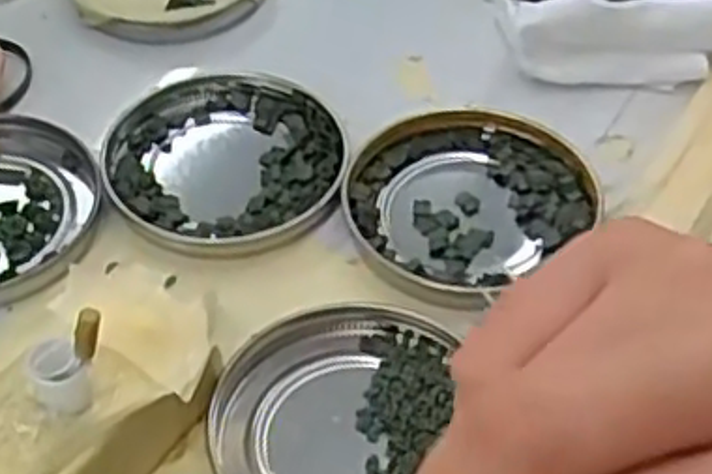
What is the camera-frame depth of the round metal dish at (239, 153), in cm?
35.8
